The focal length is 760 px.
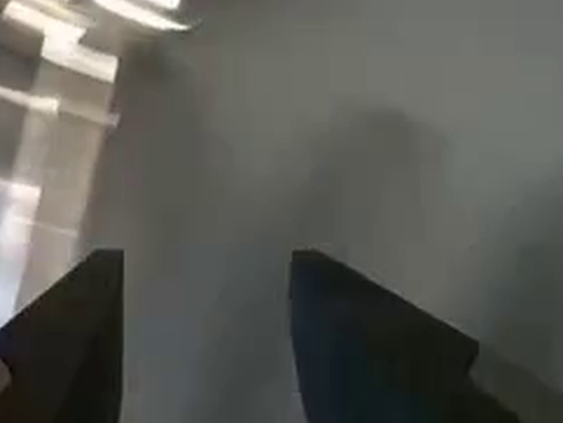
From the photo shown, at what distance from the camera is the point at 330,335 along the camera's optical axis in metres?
0.092

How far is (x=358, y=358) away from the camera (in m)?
0.085

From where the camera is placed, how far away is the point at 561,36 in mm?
187

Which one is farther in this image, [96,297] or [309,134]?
[309,134]

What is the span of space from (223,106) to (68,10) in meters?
0.042

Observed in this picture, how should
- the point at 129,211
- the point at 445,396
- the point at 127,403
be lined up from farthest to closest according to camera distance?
the point at 127,403
the point at 129,211
the point at 445,396

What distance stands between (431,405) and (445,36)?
0.126m

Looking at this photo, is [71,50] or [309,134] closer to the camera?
[71,50]

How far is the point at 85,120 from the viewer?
0.168m

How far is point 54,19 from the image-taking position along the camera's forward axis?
0.157 meters

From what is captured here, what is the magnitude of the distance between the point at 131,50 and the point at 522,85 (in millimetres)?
93

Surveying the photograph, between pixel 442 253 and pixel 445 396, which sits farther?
pixel 442 253

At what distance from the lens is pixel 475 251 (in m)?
0.207

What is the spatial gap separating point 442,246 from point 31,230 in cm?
10.4

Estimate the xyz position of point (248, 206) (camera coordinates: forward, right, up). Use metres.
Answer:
(0.187, -0.009, 0.001)

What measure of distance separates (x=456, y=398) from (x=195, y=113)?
4.62 inches

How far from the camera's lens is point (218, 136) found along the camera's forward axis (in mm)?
178

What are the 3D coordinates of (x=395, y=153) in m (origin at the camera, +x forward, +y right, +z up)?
(0.190, 0.027, 0.014)

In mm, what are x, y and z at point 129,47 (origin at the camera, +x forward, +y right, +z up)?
(164, -34, 36)

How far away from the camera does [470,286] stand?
0.212 m

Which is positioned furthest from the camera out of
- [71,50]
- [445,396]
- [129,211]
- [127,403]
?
[127,403]

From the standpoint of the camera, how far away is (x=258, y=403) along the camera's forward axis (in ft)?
0.697

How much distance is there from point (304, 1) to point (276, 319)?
8.2 cm
